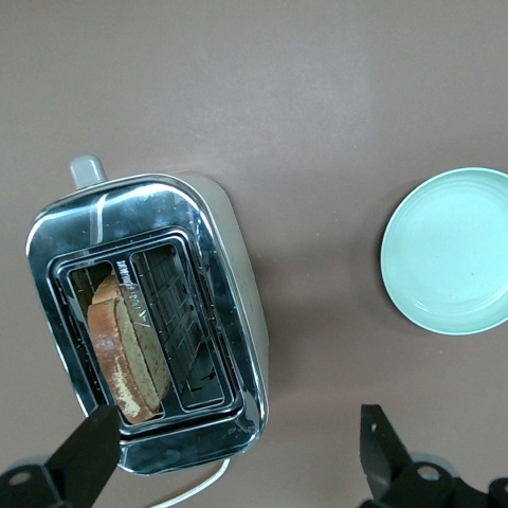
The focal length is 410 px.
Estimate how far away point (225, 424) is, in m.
0.34
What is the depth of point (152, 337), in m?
0.33
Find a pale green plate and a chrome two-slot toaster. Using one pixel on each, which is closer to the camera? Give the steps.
Pale green plate: pixel (467, 243), depth ≈ 49.3 cm
Chrome two-slot toaster: pixel (161, 233), depth ≈ 30.9 cm
Compare the depths: 30.9 < 49.3
Closer: chrome two-slot toaster
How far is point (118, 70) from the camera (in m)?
0.46
